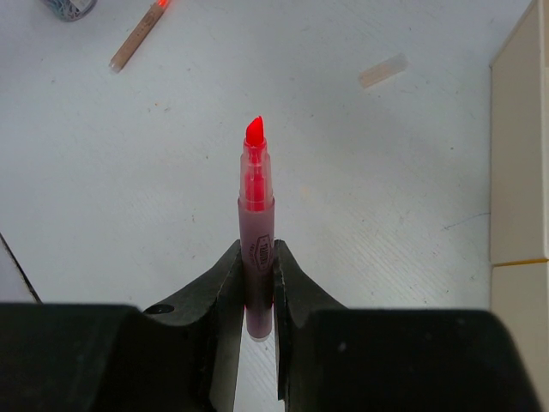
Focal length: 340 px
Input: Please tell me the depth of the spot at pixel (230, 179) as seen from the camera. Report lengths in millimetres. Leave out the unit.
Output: 294
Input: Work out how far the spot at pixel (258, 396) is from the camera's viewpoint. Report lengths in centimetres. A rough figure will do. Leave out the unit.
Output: 25
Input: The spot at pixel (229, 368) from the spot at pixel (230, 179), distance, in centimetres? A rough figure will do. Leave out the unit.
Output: 22
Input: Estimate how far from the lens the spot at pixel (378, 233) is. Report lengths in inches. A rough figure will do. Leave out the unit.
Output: 10
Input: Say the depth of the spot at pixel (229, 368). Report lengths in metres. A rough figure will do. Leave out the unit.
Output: 0.09
